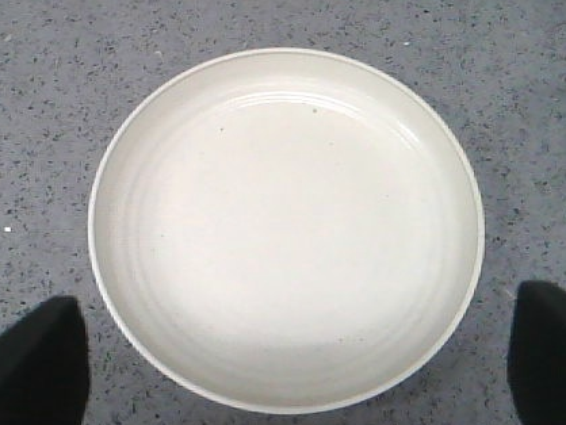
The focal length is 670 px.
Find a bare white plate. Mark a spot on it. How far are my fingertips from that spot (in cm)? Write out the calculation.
Where the fingertips would meet: at (298, 333), depth ≈ 12.0 cm
Bare white plate: at (287, 219), depth ≈ 34.8 cm
Ahead = object depth - fingertip depth = 34.8 - 12.0 = 22.8 cm
Right of the fingertips ≈ -0.5 cm
Down from the fingertips ≈ -0.2 cm
Straight-line distance = sqrt(ahead^2 + right^2 + down^2) = sqrt(22.8^2 + (-0.5)^2 + (-0.2)^2) = 22.8 cm
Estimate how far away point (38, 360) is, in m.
0.099
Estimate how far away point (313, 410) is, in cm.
28.6
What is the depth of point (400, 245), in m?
0.344
